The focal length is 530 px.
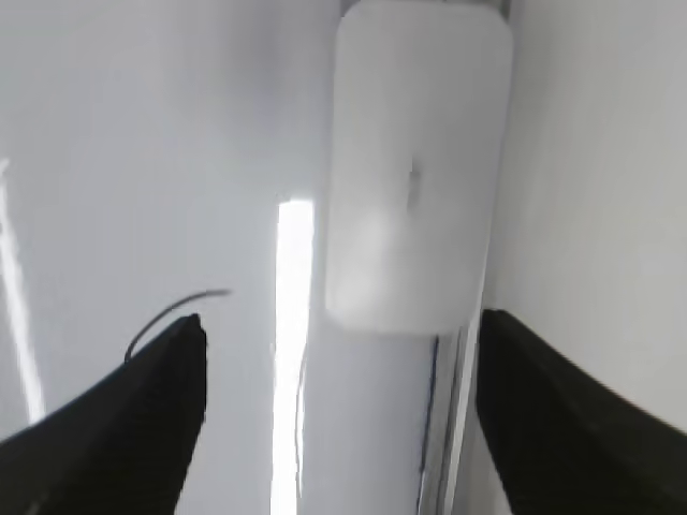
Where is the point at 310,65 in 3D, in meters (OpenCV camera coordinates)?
(-0.014, -0.069, 0.212)

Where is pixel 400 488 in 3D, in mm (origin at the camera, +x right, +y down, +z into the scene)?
(28, 129, 272)

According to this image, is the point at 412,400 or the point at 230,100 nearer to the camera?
the point at 230,100

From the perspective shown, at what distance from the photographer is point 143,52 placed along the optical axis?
0.687 feet

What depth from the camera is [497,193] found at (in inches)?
9.30

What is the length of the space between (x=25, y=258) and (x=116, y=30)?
0.350 feet

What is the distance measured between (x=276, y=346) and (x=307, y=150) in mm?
92

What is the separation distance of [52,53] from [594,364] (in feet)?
0.92

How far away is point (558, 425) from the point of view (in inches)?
3.13

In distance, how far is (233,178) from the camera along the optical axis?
0.734 ft

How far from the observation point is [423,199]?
22.7 cm

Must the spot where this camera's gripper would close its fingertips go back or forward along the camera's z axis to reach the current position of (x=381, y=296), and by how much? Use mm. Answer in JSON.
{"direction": "forward", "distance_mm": 118}

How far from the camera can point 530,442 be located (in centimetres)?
9.1

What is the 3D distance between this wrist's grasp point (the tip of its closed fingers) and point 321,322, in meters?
0.12

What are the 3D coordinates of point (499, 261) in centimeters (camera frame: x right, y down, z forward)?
(7.2, 1.1, 24.7)

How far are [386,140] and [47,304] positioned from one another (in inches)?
6.64

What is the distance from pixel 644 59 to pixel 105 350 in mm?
269

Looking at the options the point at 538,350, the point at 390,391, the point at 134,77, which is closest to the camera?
the point at 538,350

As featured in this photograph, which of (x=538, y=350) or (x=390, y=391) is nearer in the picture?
(x=538, y=350)

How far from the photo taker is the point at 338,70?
0.21 meters

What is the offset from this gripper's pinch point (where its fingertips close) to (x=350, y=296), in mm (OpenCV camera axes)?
(3, 1, 118)

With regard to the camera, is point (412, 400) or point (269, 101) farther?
point (412, 400)

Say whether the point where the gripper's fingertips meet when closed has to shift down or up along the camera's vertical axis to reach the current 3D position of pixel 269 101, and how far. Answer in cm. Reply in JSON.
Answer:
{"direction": "up", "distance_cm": 8.1}

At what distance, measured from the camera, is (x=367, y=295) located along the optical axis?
9.40 inches

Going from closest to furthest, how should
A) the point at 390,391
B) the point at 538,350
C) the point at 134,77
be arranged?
the point at 538,350 < the point at 134,77 < the point at 390,391

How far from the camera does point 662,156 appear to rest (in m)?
0.23

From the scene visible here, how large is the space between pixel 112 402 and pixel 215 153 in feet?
0.50
